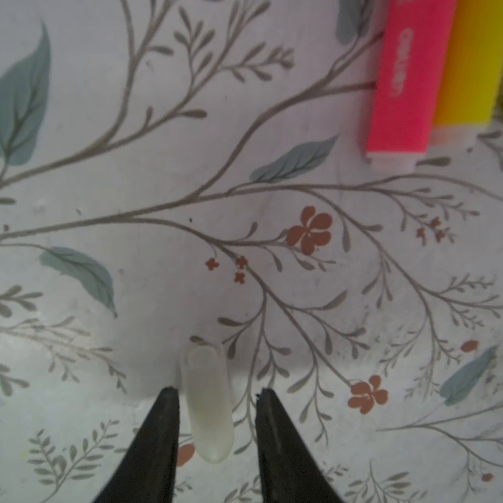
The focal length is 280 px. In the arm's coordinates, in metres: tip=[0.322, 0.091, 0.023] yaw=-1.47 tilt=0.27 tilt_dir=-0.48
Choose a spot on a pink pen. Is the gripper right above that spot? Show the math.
Pink pen: at (420, 19)
Going straight down, the gripper lands at: (213, 393)
Gap right in the picture: about 0.053 m
Gap up in the picture: about 0.107 m
Picture right, in the arm's axes = (cos(yaw), sin(yaw)) = (cos(-1.47), sin(-1.47)) = (0.101, -0.995)
Picture up, in the arm's axes = (-sin(yaw), cos(yaw)) = (0.995, 0.101)
Move = gap right * picture right + gap up * picture up = 0.053 * (0.101, -0.995) + 0.107 * (0.995, 0.101) = (0.112, -0.042) m
Target = tip + move = (0.322, 0.091) + (0.112, -0.042) = (0.434, 0.049) m
Distance to move = sqrt(0.112^2 + (-0.042)^2) = 0.120 m
Lined up (within 0.02 m)? 0.120 >= 0.02, so no
